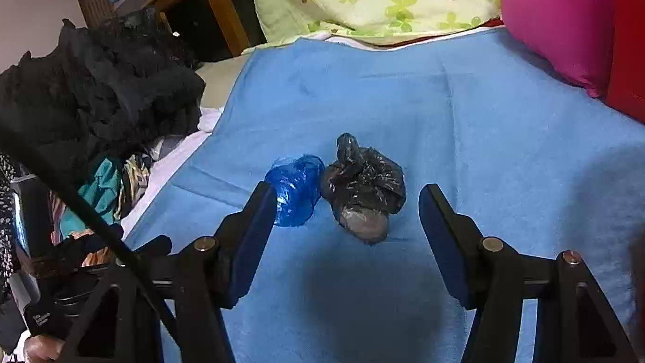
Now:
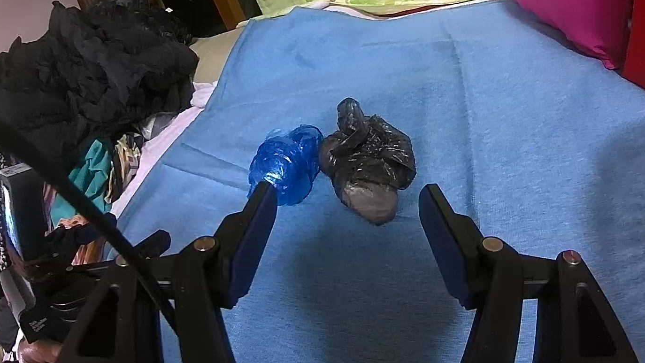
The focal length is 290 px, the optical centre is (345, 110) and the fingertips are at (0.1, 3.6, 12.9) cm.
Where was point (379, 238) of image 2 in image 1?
[372, 256]
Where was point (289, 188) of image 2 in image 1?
[293, 211]
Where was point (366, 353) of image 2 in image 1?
[363, 355]
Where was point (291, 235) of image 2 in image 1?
[294, 252]
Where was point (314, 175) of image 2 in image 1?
[316, 201]
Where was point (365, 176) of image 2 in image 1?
[360, 202]
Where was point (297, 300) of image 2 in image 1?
[299, 309]
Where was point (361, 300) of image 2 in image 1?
[357, 309]
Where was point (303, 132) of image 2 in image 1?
[305, 162]
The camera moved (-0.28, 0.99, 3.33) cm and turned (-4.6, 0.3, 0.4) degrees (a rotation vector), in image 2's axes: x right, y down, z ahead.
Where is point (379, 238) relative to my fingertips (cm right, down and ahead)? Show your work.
Same point in image 1: (372, 256)
Lens distortion: too large to triangulate
Estimated depth ≈ 21.6 cm
Right of the camera ≈ 2.7 cm
Down from the camera ≈ 10.4 cm
From the fingertips = (right, down, depth) - fingertips = (2.7, 10.4, 21.6) - (0.1, 3.6, 12.9) = (2.6, 6.8, 8.7) cm
If I closed now, would that point be between the fingertips? no
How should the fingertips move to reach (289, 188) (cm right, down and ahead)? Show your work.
Same point in image 1: (293, 211)
Lens distortion: small
Corrected for the turn = (293, 211) rotated by (4.6, -0.3, -0.4) degrees = (293, 186)
Parallax in x = 293 - 289 = 4 px, too small to triangulate
Estimated depth ≈ 26.5 cm
Right of the camera ≈ -5.3 cm
Down from the camera ≈ 7.4 cm
From the fingertips = (right, down, depth) - fingertips = (-5.3, 7.4, 26.5) - (0.1, 3.6, 12.9) = (-5.4, 3.8, 13.6) cm
If I closed now, would that point be between the fingertips? no
